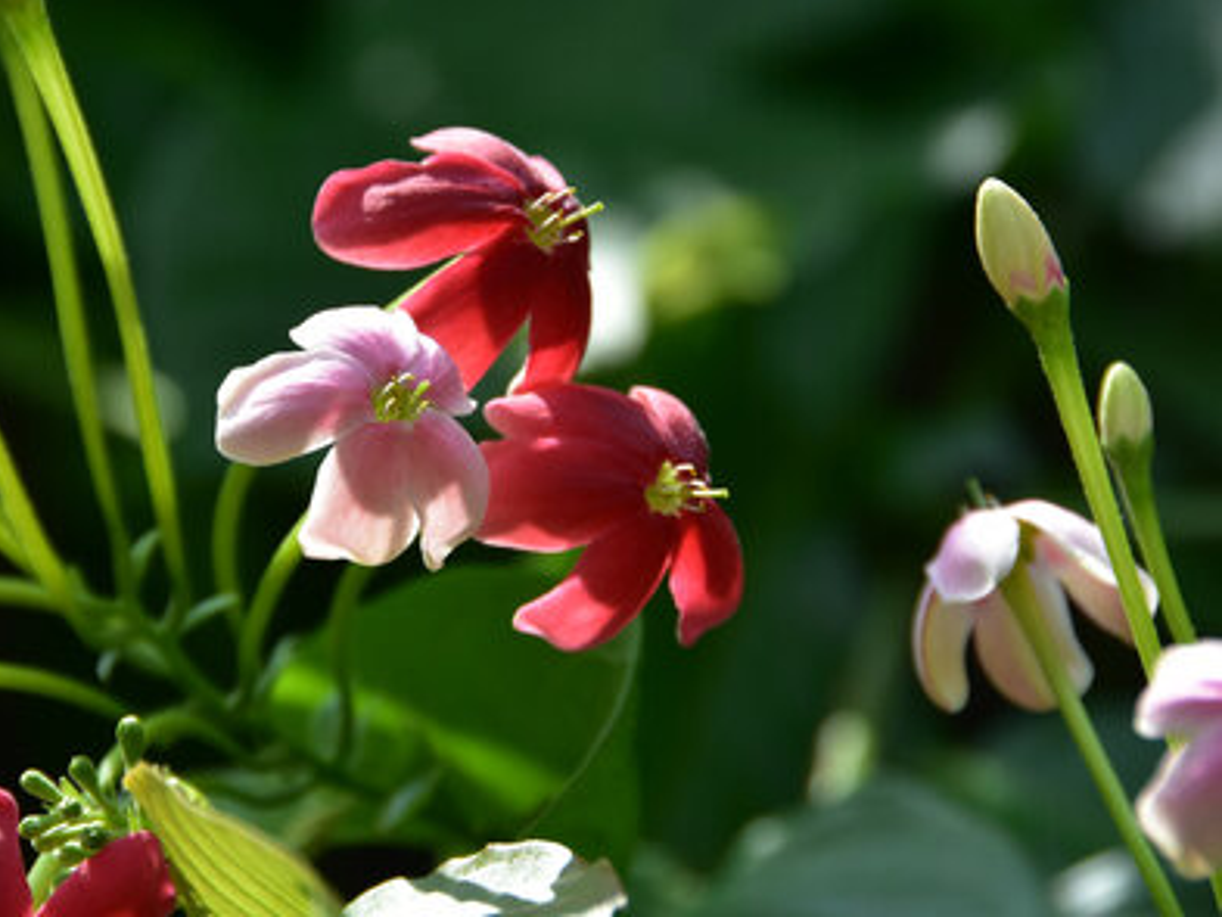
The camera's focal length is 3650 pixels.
Depth to the green stem seen at (110, 253), please. I need it in millimeters. Digits only.
362
Tell me the distance from the viewpoint to the pink and white flower seen at (365, 433). I need it in millimeters. Digits only.
335
Along the viewing direction, how far away is the flower cluster seen at (430, 383) (millimeters)? Digits only.
334
I'm wondering how far the flower cluster seen at (430, 383) is from the green stem seen at (110, 253). I need it in millimeters. Digits only.
44
What is the true 3D distance from the flower bud seen at (1015, 247) to the pink and white flower seen at (365, 433) (millimeters)? Digits only.
62
i need the depth for the flower bud seen at (1015, 247)
I need it in millimeters. Digits only.
337
Next, the distance between the spot at pixel (430, 486) and the spot at pixel (387, 337). I need it in millimeters. Digits only.
14
What is the depth value of the spot at pixel (356, 421) (millimeters)? Digits only.
332
